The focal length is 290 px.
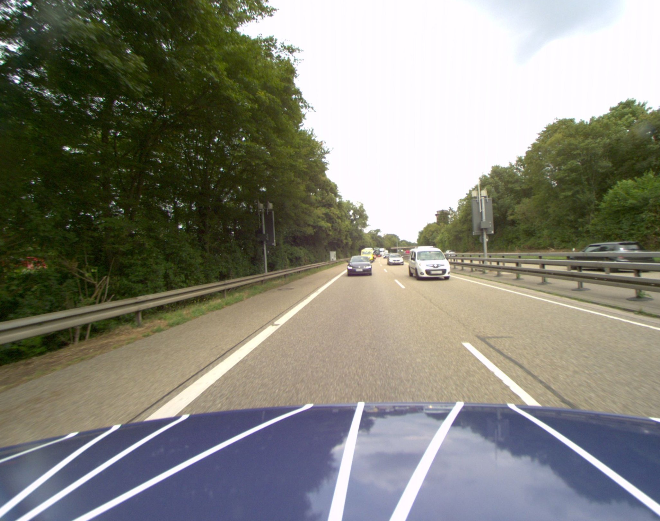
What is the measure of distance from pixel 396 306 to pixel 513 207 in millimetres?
47816

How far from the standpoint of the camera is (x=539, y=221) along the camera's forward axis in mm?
40226

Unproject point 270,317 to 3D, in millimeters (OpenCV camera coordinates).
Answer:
(-1592, 1567, 8298)

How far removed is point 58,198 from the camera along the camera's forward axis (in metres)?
8.10

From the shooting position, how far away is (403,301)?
9.83 meters

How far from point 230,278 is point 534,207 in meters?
45.4

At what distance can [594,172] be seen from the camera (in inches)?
1146

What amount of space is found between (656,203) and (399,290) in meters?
25.4

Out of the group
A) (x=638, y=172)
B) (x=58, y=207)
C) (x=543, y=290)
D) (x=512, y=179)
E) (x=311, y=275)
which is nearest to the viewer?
(x=58, y=207)

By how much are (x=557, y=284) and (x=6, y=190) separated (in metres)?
16.3

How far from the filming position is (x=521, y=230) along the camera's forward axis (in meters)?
44.2

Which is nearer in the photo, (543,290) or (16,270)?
(16,270)

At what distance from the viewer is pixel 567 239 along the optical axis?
3416cm

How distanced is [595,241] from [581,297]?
29.6 m

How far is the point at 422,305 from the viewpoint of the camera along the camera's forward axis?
29.3 ft

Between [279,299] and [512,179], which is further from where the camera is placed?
[512,179]

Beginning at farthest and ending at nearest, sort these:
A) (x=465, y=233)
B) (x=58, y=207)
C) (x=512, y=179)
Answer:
(x=465, y=233), (x=512, y=179), (x=58, y=207)

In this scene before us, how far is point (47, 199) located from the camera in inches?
293

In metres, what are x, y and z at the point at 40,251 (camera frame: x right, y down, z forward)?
(-6.87, -0.23, 7.83)

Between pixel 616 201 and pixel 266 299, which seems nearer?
pixel 266 299

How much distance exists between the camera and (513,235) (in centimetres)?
4718

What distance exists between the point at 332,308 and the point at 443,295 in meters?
4.53

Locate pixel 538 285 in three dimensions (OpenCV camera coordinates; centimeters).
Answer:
(880, 104, 1143)
